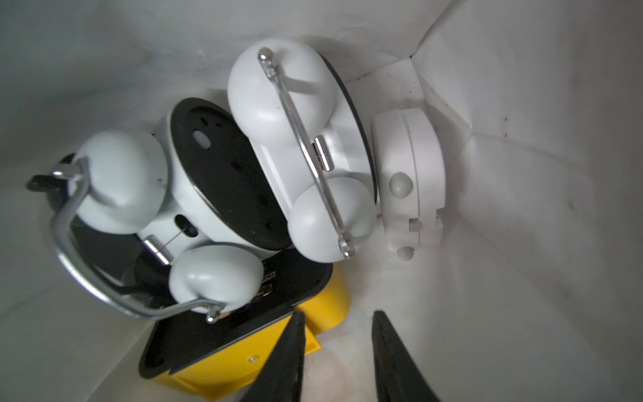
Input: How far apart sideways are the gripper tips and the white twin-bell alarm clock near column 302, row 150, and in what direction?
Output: 14 millimeters left or so.
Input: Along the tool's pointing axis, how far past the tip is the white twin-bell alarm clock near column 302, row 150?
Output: 36 millimeters more.
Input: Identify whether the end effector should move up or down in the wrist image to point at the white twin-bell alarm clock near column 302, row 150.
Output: Camera frame says up.
